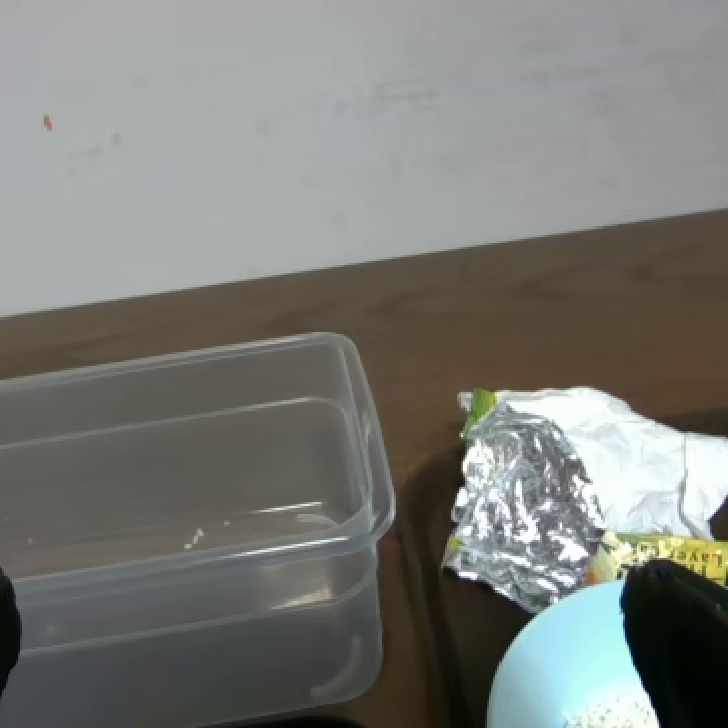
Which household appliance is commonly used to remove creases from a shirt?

An iron

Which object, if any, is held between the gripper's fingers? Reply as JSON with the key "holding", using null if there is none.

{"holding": null}

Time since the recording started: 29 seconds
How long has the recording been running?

The recording has been running for 29 seconds.

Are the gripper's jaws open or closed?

The gripper is open, with its black fingers far apart at opposite edges of the view.

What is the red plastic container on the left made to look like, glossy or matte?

The plastic container on the left isn't red; it is clear and colourless, with a slightly shiny surface.

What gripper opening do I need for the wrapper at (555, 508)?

approximately 6.2 centimetres

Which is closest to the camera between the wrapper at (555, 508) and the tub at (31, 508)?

the wrapper

